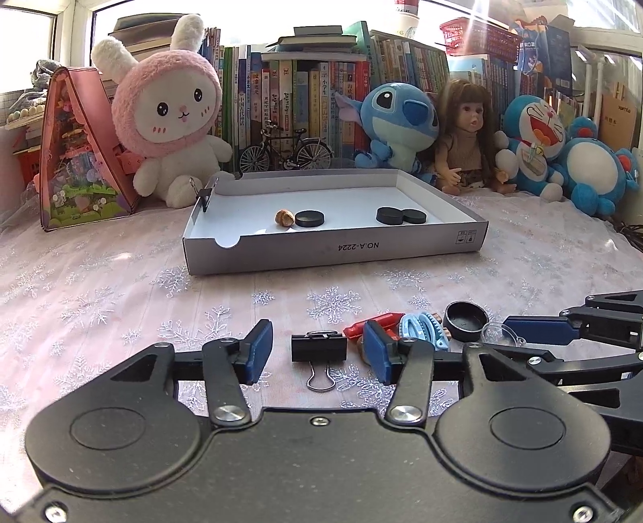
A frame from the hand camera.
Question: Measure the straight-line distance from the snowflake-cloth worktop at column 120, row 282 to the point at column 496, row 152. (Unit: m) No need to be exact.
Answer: 0.66

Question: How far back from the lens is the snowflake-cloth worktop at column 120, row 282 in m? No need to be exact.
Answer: 0.23

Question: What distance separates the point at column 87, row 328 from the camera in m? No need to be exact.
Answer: 0.17

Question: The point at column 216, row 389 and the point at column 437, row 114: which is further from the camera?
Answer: point at column 437, row 114

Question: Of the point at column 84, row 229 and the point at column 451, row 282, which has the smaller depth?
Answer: point at column 451, row 282

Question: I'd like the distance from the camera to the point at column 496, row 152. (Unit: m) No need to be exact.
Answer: 0.52

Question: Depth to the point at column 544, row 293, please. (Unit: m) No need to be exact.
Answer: 0.24

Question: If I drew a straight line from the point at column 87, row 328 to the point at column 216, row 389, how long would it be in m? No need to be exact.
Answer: 0.19

